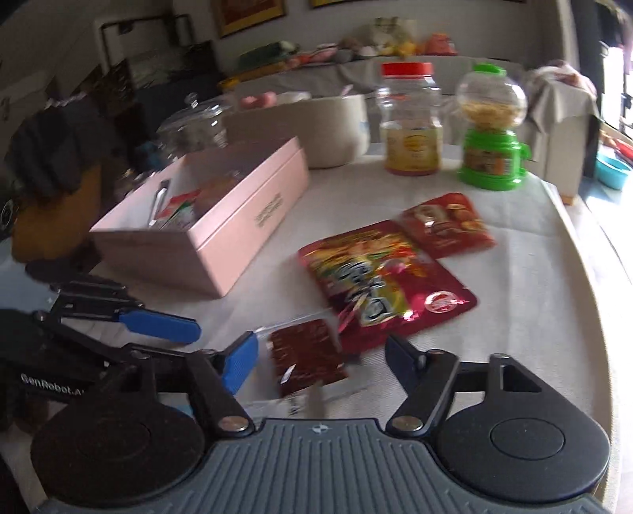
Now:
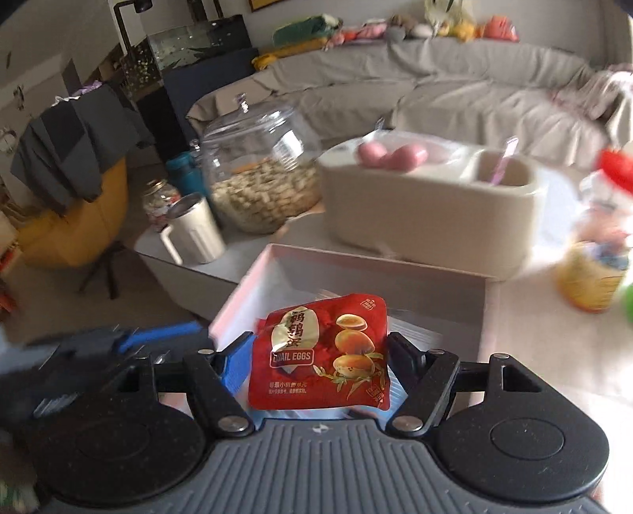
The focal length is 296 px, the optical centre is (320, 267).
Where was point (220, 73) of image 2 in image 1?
[188, 94]
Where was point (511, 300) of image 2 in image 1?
[342, 175]
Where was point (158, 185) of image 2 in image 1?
[128, 172]
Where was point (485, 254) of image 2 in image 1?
[315, 145]
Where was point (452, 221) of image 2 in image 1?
[288, 127]
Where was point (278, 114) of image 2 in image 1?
[217, 106]
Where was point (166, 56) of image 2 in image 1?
[142, 76]
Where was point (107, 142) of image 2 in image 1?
[87, 145]
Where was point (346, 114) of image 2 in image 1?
hidden
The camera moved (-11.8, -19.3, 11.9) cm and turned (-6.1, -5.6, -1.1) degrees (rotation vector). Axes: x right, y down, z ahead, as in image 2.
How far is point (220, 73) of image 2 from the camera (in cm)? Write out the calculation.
Match in image 1: (188, 94)
Lens distortion: too large to triangulate
Depth ≈ 172.6 cm
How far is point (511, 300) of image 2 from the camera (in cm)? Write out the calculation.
Match in image 1: (342, 175)
Lens distortion: too large to triangulate
Depth ≈ 24.3 cm
